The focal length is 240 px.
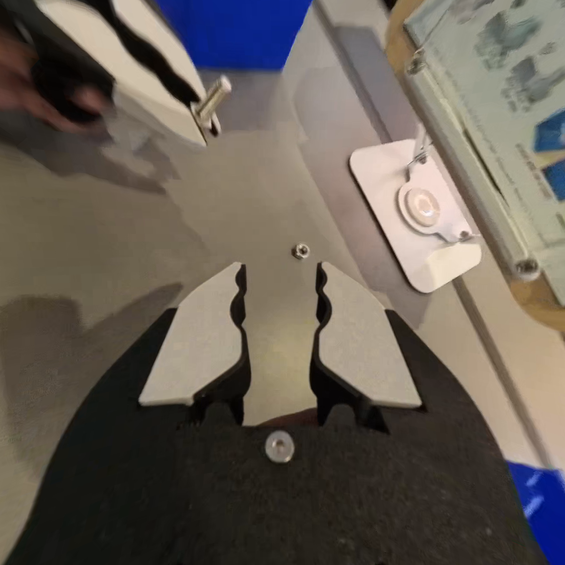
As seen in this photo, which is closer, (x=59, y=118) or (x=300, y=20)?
(x=59, y=118)

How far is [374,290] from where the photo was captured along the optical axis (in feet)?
0.981

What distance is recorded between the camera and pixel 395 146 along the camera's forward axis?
0.372 m

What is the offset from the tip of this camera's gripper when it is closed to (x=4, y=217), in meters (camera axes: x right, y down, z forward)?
(-0.231, -0.045, 0.054)

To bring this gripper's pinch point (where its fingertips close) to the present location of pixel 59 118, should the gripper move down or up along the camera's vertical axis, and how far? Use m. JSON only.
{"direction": "up", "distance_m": 0.115}

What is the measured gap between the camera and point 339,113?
35.7 centimetres

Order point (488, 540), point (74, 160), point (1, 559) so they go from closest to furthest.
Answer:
point (488, 540) → point (1, 559) → point (74, 160)

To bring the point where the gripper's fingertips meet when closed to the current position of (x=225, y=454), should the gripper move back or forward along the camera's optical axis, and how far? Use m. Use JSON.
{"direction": "back", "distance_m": 0.096}

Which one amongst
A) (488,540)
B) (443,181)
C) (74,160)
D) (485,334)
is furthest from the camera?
(443,181)

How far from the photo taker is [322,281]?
0.113 m

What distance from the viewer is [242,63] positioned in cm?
30.7

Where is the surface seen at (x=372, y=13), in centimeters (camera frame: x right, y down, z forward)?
(17.3, -51.6, 45.4)

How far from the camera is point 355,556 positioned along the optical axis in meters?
0.037

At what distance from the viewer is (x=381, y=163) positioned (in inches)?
13.88

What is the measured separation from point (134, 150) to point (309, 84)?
271mm

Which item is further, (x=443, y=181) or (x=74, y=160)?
(x=443, y=181)

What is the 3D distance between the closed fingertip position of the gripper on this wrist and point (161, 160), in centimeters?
20.7

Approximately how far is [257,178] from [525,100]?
0.240 metres

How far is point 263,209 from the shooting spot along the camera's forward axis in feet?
0.908

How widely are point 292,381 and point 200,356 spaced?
18.8 centimetres

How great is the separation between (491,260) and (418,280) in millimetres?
170

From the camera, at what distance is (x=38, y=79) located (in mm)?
139

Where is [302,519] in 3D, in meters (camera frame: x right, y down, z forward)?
(0.003, 0.040, 0.040)

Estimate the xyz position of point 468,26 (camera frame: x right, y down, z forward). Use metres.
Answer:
(0.151, -0.208, 0.193)

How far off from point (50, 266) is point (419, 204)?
43.0 centimetres

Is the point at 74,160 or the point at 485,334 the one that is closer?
the point at 74,160

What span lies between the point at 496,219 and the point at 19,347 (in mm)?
385
